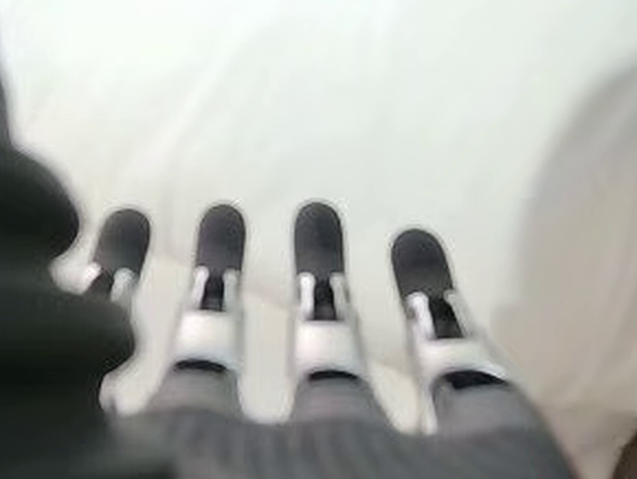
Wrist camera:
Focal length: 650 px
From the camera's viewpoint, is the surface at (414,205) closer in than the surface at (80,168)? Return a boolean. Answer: true
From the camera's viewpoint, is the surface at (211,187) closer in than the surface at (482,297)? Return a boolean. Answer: false
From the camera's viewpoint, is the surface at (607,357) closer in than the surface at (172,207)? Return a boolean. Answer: true
